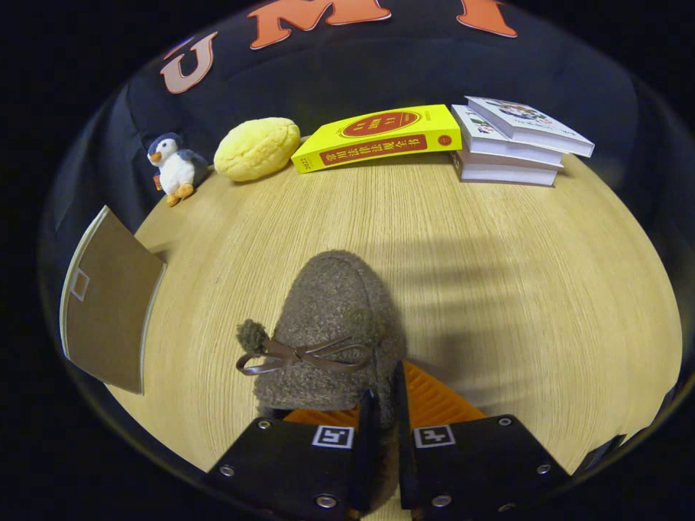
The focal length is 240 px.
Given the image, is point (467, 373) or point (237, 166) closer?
point (467, 373)

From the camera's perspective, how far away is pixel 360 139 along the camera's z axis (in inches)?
11.76

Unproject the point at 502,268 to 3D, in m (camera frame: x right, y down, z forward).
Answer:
(0.140, 0.008, 0.184)

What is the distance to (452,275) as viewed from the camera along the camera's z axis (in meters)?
0.194

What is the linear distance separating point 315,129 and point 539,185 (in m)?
0.554

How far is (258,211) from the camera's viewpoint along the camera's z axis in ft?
1.095

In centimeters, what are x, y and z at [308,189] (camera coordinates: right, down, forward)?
(-6.0, -12.0, 33.5)

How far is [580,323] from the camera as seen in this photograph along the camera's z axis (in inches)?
4.92

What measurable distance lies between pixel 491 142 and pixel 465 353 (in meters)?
0.266

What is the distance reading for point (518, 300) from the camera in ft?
0.527

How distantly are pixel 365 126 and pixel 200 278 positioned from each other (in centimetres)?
35.7

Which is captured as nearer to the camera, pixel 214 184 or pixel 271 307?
pixel 271 307

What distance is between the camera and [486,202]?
0.237m

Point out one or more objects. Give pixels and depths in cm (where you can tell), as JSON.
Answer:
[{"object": "penguin plush toy", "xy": [174, 167]}, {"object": "yellow bun-shaped squishy", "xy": [258, 147], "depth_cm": 33.8}, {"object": "red seal", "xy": [381, 124], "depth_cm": 31.9}, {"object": "wooden table", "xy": [538, 289], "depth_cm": 16.0}, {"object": "fuzzy brown shoe", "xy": [328, 333], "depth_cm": 13.2}]

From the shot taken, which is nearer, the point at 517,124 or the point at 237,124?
the point at 517,124

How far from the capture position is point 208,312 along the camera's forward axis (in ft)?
0.782

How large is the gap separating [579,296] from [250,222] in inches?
16.19

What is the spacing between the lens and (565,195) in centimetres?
21.2
